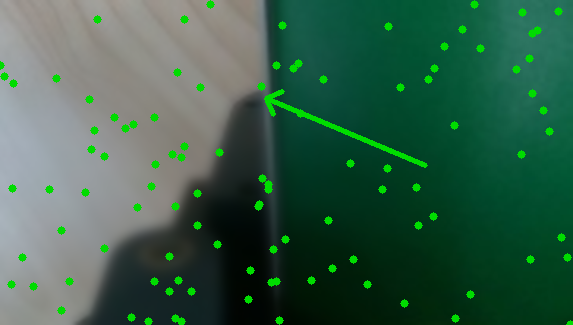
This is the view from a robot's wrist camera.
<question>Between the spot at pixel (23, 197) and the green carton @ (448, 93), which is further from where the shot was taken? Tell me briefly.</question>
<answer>the spot at pixel (23, 197)</answer>
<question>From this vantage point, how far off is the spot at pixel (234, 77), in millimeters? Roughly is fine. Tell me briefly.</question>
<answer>216 mm from the camera.</answer>
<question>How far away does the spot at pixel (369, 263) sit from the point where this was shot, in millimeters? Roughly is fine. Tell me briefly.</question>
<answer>Roughly 70 mm.</answer>
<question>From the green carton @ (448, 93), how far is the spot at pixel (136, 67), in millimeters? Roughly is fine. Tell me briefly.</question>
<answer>Roughly 166 mm in a straight line.</answer>
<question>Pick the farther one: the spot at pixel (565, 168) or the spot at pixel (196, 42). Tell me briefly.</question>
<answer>the spot at pixel (196, 42)</answer>
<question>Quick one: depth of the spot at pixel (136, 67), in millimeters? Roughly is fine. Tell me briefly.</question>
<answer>Close to 215 mm.</answer>
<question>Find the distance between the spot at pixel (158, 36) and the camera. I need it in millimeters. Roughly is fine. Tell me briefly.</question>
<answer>I'd say 213 mm.</answer>
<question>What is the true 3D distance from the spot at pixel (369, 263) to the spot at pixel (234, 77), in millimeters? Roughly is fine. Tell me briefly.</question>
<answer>About 153 mm, straight-line.</answer>
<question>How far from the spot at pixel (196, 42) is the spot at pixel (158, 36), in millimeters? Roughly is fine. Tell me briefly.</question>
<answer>12 mm or so.</answer>
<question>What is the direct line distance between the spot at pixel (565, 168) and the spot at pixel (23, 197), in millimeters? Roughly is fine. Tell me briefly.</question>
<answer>Looks like 194 mm.</answer>
